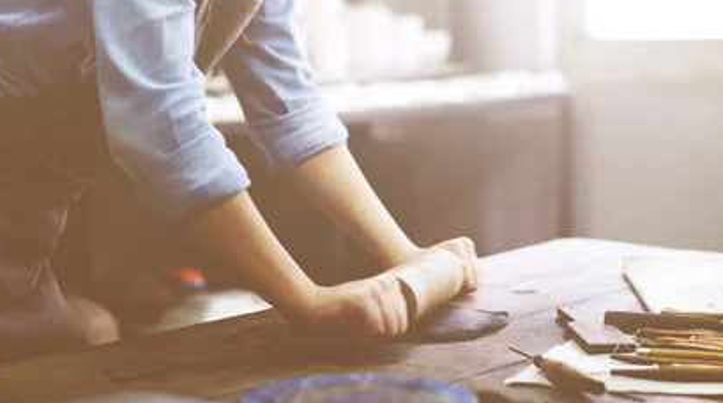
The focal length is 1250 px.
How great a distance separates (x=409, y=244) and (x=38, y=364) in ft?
1.86

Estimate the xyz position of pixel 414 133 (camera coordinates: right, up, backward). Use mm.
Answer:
(132, 170, -3110)

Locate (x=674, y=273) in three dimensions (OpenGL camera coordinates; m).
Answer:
(0.39, -0.09, -1.54)

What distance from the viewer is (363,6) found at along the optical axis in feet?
12.3

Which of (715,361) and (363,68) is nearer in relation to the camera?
(715,361)

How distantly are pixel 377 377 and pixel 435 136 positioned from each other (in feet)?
7.66

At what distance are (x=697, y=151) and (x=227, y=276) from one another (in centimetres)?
127

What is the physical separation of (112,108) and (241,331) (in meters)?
0.26

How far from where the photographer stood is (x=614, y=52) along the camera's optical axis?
3.44m

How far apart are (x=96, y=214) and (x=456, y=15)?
1.55 m

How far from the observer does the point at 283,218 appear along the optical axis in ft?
9.83

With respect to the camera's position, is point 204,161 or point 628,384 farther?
point 204,161

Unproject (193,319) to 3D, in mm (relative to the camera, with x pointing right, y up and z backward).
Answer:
(-395, -277, -2956)

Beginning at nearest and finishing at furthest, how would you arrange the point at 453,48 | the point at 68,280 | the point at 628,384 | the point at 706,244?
the point at 628,384
the point at 68,280
the point at 706,244
the point at 453,48

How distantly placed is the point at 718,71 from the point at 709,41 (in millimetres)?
82

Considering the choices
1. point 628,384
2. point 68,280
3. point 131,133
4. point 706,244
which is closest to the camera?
point 628,384

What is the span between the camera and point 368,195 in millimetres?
1590

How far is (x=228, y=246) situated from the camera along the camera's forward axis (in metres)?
1.25

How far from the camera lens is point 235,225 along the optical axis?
4.07ft

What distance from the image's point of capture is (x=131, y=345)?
1.22 m

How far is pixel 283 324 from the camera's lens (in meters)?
1.32

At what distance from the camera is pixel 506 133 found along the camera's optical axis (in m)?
3.40
